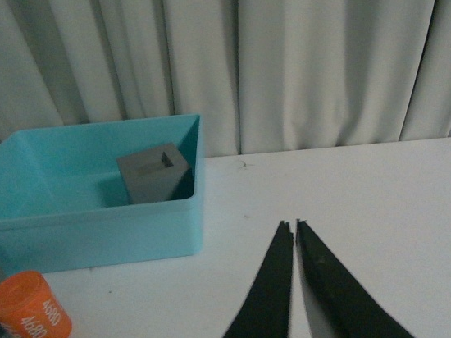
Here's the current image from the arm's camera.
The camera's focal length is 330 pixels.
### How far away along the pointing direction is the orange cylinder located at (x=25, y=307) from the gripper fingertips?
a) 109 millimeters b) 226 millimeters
a

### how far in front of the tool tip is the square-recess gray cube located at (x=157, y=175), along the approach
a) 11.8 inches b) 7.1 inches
a

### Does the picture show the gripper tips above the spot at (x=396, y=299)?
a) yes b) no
a

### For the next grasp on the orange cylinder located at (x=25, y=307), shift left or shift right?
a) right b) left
b

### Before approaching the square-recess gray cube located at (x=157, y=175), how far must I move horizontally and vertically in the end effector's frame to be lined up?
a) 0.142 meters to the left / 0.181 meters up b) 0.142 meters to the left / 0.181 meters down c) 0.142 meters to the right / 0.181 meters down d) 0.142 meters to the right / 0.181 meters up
b

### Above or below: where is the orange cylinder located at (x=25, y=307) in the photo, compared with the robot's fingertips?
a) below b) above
a

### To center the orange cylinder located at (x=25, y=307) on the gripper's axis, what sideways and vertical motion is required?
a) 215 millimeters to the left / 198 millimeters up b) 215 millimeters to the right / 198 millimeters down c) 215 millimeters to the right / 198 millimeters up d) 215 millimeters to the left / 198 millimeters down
d

